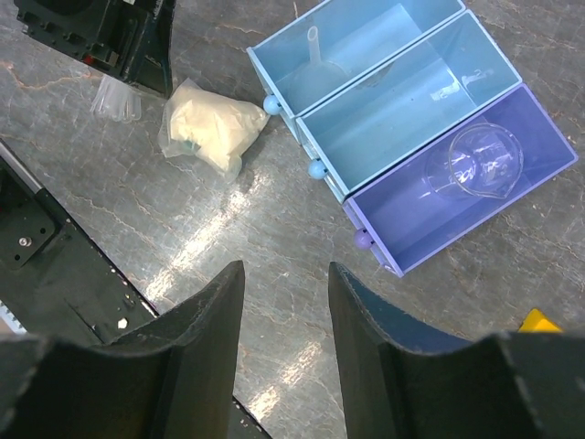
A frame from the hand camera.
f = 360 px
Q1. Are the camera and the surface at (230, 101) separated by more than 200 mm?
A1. Yep.

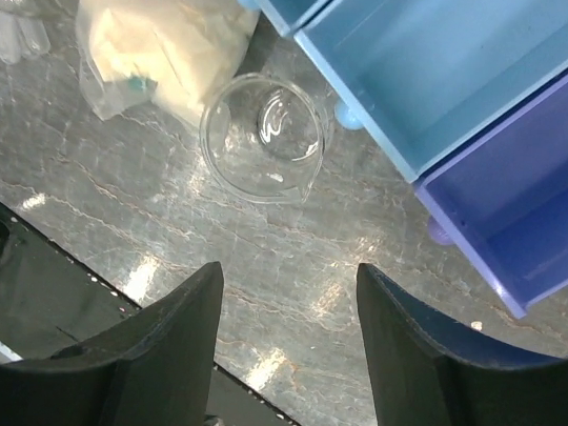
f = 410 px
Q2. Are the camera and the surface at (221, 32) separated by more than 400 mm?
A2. Nope.

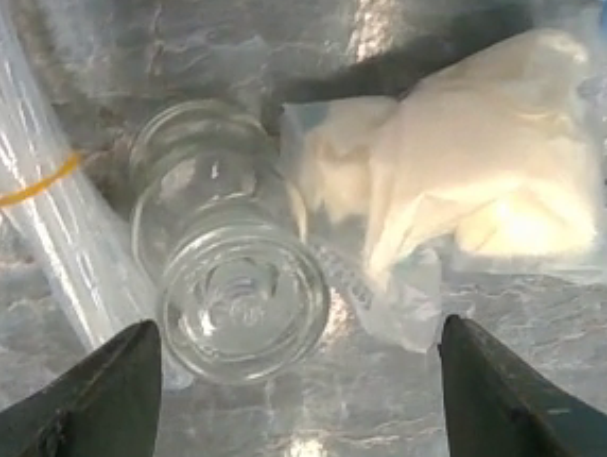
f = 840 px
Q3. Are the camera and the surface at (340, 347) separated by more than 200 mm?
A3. Yep.

